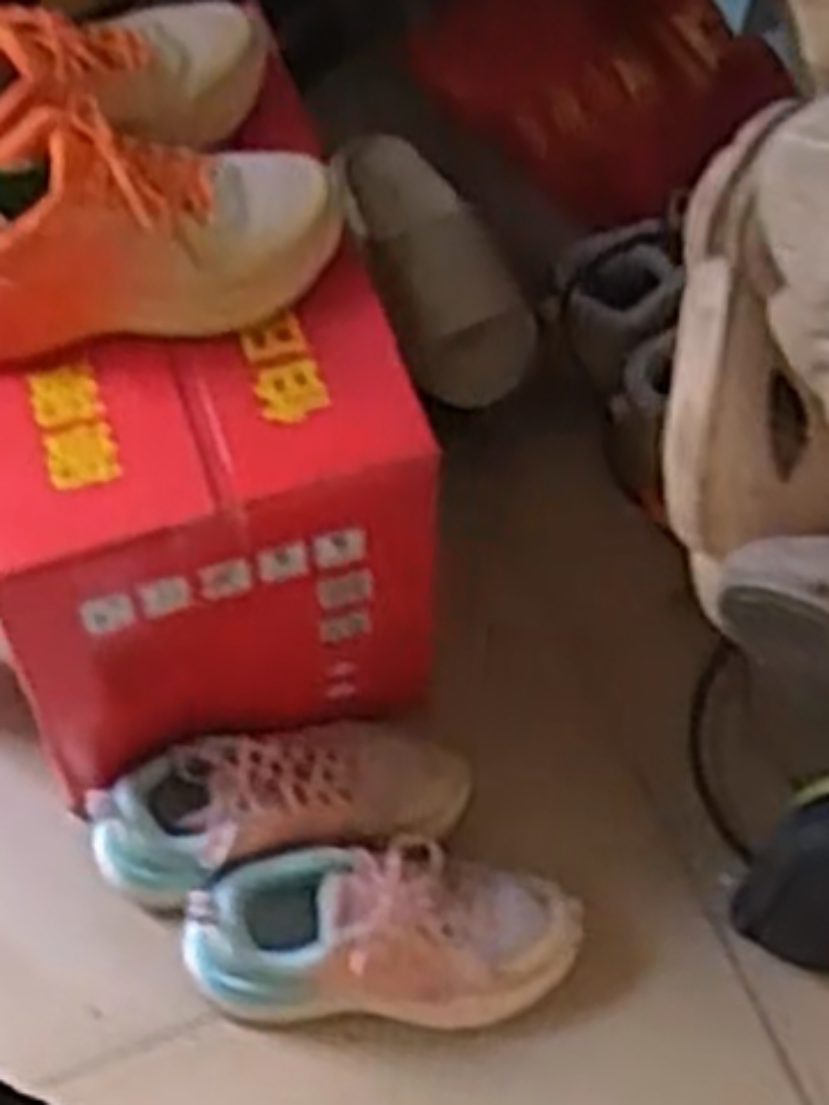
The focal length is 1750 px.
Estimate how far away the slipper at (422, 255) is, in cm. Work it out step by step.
Opposite edges: (384, 133), (486, 408)
Real size parallel to the image plane: about 23.8 cm
Size in the image = sqrt((486 - 384)^2 + (408 - 133)^2) = 293 px
Depth = focal length * real size / size in the image = 1750 * 23.8 / 293 = 142.2 cm
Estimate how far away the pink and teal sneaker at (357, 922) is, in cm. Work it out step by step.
Opposite edges: (180, 930), (582, 942)
Real size parallel to the image plane: about 26.6 cm
Size in the image = sqrt((582 - 180)^2 + (942 - 930)^2) = 402 px
Depth = focal length * real size / size in the image = 1750 * 26.6 / 402 = 115.8 cm
